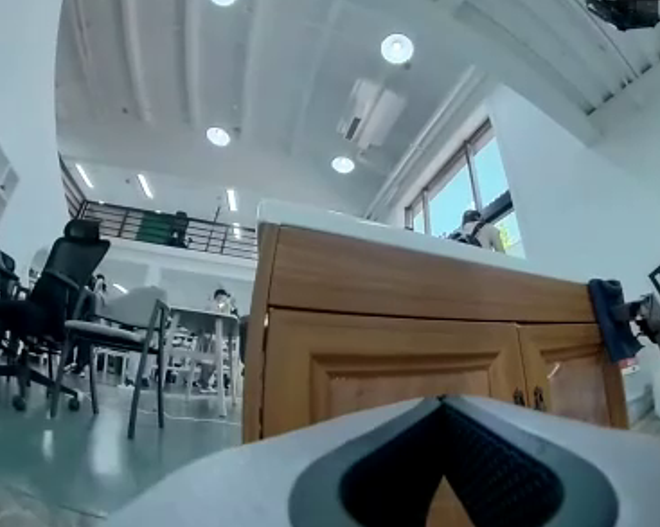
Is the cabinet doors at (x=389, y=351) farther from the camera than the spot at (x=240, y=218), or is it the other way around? When the cabinet doors at (x=389, y=351) and the spot at (x=240, y=218) are compared by camera distance, the farther is the spot at (x=240, y=218).
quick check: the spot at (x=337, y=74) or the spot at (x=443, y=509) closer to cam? Between the spot at (x=337, y=74) and the spot at (x=443, y=509), the lens is nearest to the spot at (x=443, y=509).
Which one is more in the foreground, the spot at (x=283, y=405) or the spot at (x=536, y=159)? Comparing the spot at (x=283, y=405) with the spot at (x=536, y=159), the nearer to the camera is the spot at (x=283, y=405).
